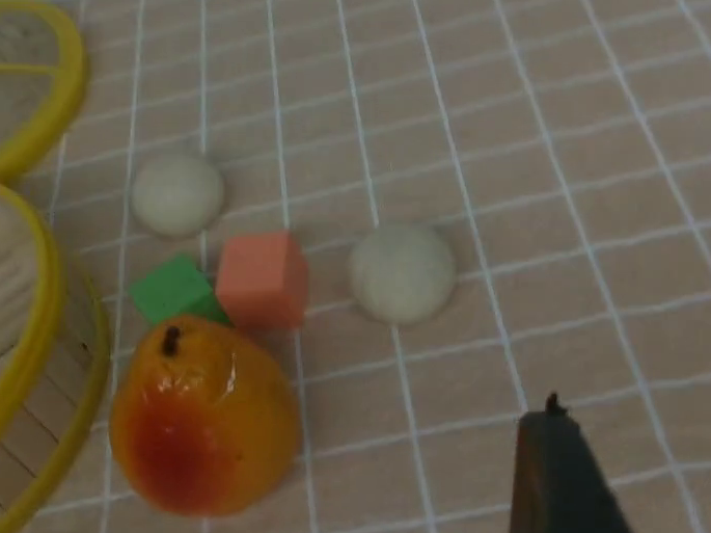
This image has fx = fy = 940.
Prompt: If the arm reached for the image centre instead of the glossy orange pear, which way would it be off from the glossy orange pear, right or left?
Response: right

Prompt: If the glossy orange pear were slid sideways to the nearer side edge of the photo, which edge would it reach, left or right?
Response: left

